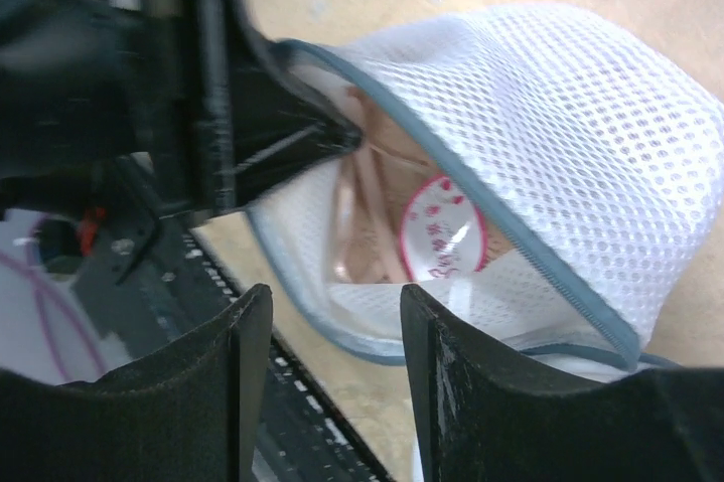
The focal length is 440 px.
Which way is the beige bra at pixel (363, 205), left or right of the gripper jaws? -> Right
what's the forward distance to the beige bra at pixel (363, 205) from the fingertips along the gripper's pointing direction
Use mm. -> 74 mm
